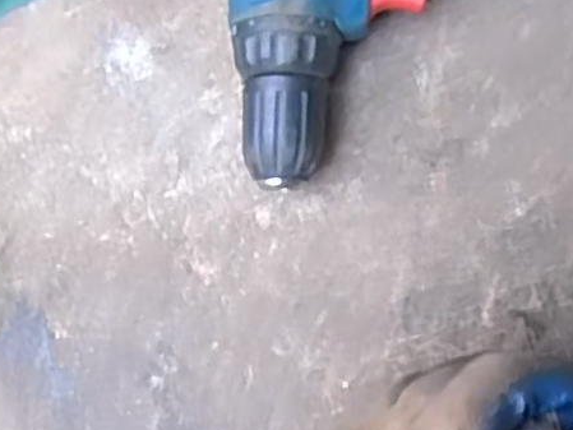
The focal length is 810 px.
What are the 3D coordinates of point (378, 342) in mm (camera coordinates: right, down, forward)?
(48, 68, 431)

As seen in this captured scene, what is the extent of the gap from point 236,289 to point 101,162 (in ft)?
0.33

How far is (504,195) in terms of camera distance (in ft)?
1.41

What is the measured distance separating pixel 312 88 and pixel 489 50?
10.2cm

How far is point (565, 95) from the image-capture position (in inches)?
16.89

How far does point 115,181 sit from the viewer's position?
0.43 metres

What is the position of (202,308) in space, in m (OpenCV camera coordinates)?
(-0.046, 0.050, 0.432)

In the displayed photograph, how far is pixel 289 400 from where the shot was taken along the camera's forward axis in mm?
433

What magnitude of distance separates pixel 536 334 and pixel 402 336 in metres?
0.07

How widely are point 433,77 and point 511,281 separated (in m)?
0.11

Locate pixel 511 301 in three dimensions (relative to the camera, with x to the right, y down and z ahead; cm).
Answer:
(11.4, 4.5, 43.1)

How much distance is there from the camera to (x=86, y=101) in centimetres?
43.4

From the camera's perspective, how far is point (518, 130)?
430 millimetres

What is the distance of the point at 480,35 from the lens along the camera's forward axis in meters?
0.43

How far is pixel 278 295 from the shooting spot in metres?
0.43

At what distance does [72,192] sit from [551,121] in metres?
0.25

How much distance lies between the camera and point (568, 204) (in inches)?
16.91

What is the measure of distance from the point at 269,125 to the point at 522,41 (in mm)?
139
